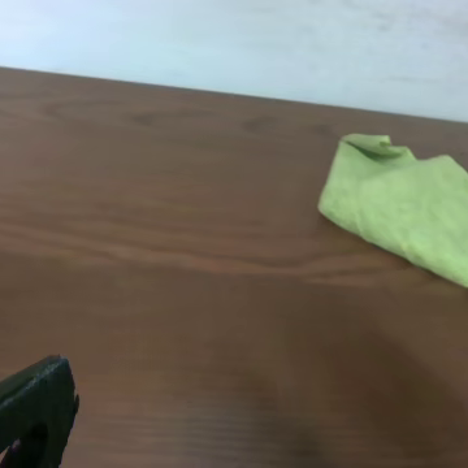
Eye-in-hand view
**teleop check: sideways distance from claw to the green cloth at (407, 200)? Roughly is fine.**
13 centimeters right

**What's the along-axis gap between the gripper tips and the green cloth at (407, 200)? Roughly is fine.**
roughly 30 centimeters

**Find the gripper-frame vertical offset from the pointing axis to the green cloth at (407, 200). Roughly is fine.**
7 centimeters down

